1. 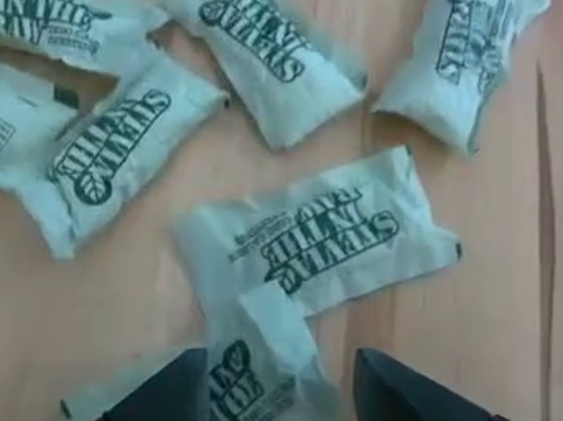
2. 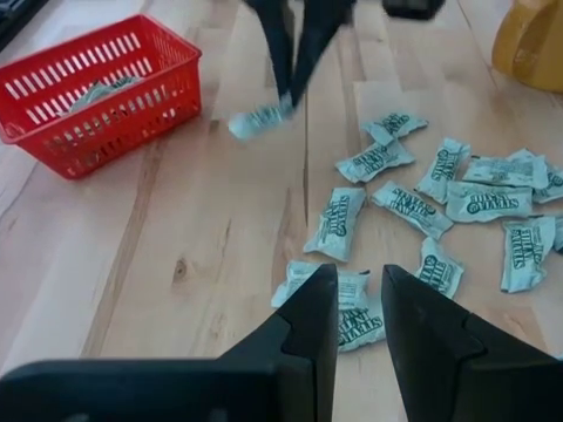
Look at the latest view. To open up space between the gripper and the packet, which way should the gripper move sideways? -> left
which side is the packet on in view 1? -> right
